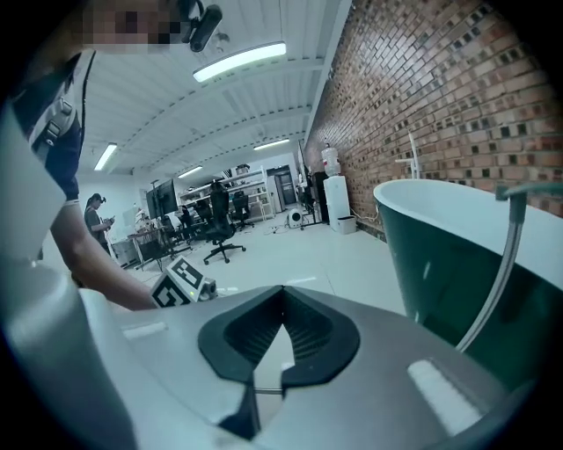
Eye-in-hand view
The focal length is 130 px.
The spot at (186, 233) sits 3.67 meters from the camera.
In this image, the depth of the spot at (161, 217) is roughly 2.34 meters.
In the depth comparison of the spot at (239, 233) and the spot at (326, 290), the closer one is the spot at (326, 290).
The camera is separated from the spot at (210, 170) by 4.39 meters.
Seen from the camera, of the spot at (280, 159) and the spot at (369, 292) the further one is the spot at (280, 159).
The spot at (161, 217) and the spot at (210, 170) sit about 2.74 meters from each other.
